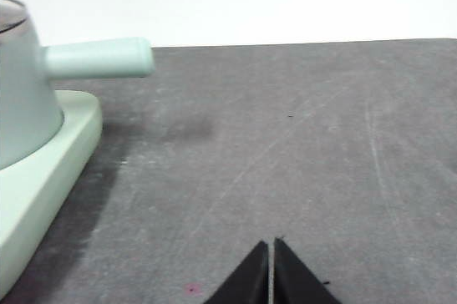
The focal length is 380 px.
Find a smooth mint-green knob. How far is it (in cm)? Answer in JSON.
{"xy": [120, 57], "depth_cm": 29.8}
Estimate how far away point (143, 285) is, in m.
0.256
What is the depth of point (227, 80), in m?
0.560
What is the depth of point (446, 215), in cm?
31.7
